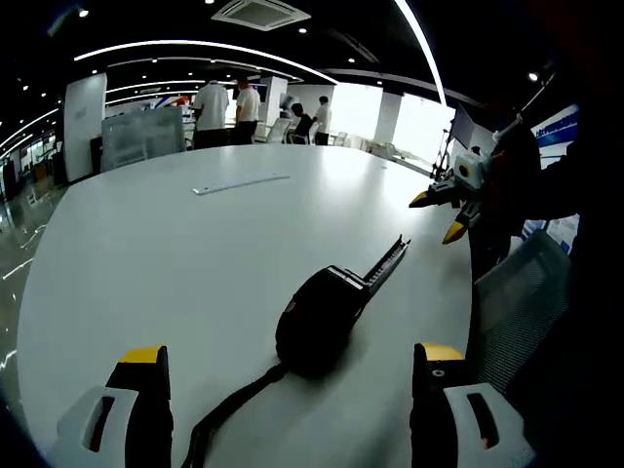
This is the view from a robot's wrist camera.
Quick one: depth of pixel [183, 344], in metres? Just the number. 0.157
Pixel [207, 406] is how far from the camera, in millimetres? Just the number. 116
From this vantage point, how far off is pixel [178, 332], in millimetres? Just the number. 165
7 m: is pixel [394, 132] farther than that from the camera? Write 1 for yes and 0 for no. 0
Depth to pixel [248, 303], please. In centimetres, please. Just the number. 21.4
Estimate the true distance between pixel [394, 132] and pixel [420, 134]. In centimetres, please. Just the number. 77.1
